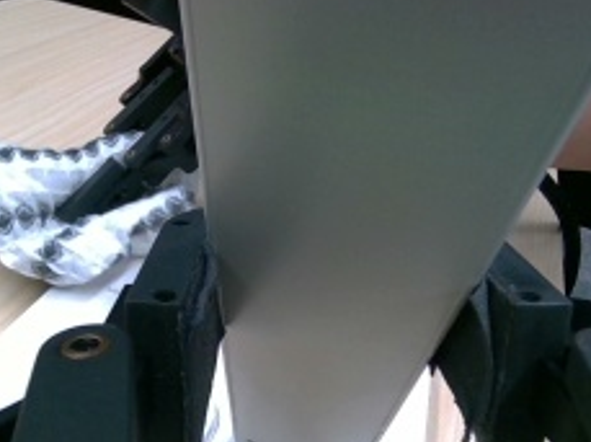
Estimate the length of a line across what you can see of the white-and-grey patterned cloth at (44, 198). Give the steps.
Physical size ≈ 6.0 cm
Opposite edges: (40, 277), (47, 150)
Size in pixels = sqrt((47 - 40)^2 + (277 - 150)^2) = 127 px
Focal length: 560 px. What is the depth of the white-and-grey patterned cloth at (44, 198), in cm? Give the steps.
Depth = focal length * physical size / size in pixels = 560 * 6.0 / 127 = 26.5 cm
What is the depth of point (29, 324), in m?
0.234
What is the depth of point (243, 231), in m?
0.082
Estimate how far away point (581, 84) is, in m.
0.050
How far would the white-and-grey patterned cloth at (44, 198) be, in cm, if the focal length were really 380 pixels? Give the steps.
Depth = focal length * physical size / size in pixels = 380 * 6.0 / 127 = 18.0 cm
